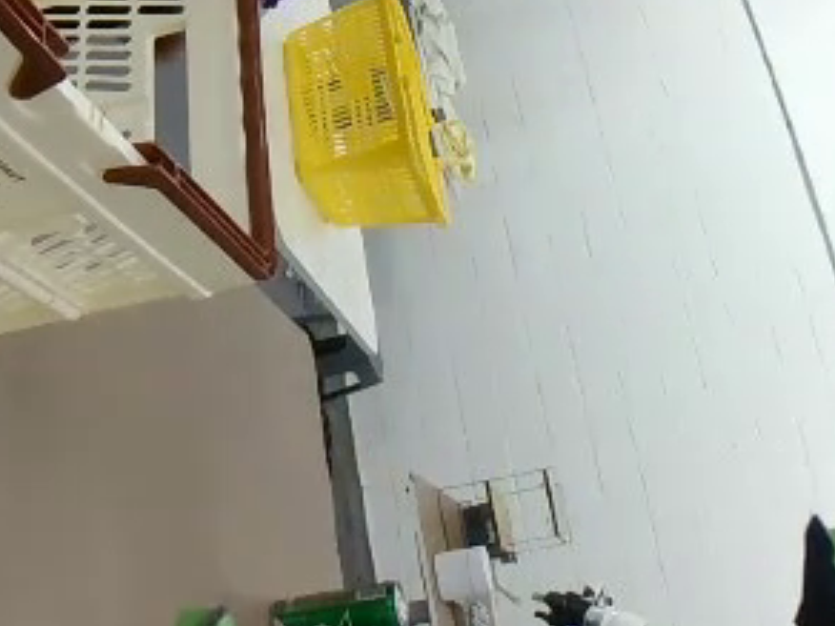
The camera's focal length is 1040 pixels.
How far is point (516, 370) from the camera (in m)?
4.44
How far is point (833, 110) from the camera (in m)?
4.33
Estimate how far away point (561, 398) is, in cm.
434.9
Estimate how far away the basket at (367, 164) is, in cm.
165.3
